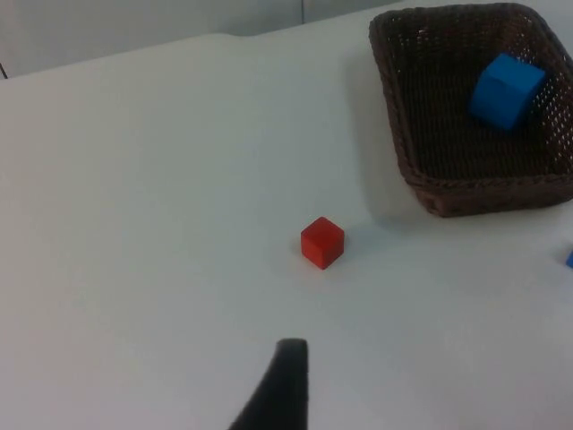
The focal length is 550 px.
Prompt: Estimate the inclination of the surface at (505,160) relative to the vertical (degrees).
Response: 89

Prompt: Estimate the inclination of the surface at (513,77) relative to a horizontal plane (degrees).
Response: 3

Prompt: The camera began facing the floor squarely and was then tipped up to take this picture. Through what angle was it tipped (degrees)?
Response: 41

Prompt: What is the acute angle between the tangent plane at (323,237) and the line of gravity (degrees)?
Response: 89

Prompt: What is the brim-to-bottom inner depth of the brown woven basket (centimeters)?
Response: 5.8

